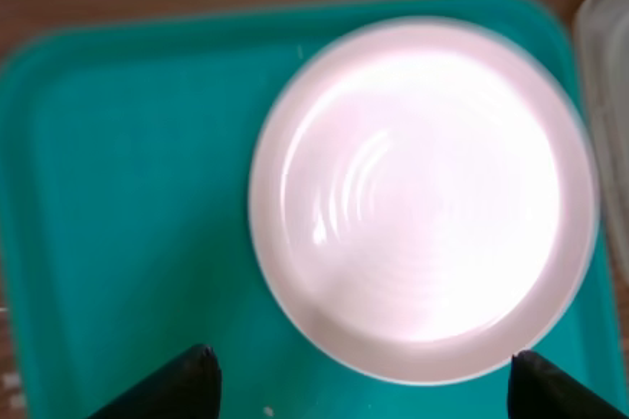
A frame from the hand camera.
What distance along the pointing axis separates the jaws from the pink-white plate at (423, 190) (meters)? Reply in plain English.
The forward distance from the fingertips along the gripper's axis to the pink-white plate at (423, 190) is 0.161m.
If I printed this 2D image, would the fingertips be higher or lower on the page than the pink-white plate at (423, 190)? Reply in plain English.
The fingertips are lower in the 2D image.
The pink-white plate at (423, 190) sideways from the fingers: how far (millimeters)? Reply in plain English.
The lateral move that lines the hand up with the pink-white plate at (423, 190) is 32mm right.
